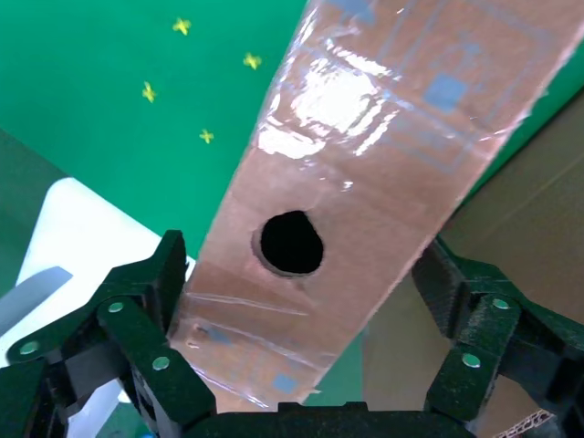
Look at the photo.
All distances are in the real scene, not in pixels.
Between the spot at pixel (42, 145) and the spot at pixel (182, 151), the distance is 6.3 inches.
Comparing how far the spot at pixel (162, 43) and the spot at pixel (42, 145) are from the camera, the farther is the spot at pixel (42, 145).
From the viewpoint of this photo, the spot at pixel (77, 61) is 13.8 inches away.
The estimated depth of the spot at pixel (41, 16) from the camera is 13.3 inches.
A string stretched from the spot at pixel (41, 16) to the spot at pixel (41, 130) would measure 4.3 inches.
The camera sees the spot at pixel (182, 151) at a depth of 14.6 inches.
